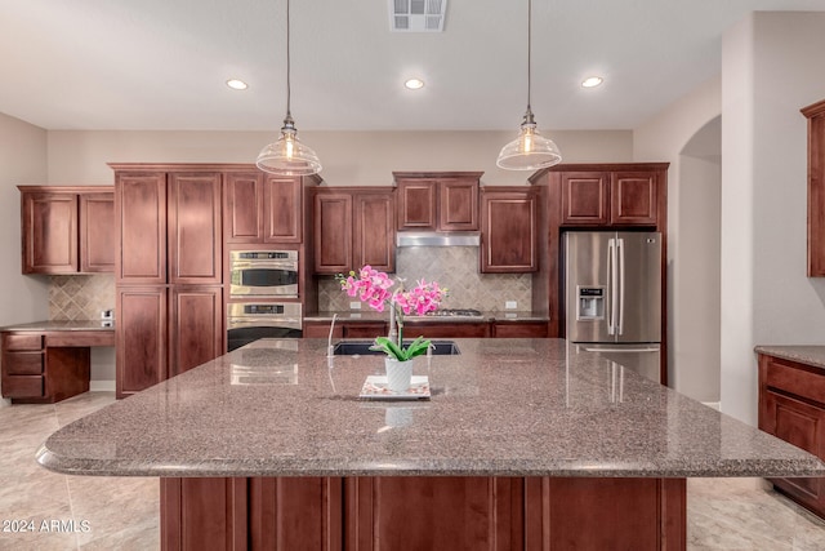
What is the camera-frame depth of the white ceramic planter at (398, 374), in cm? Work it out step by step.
Edge pixels: (397, 360), (397, 393)
Physical size parallel to the image plane ≈ 12.1 cm
Size in the image = 393 - 360 = 33 px
Focal length ≈ 430 px
Distance from the camera = focal length · physical size / size in the image = 430 · 12.1 / 33 = 157.7 cm
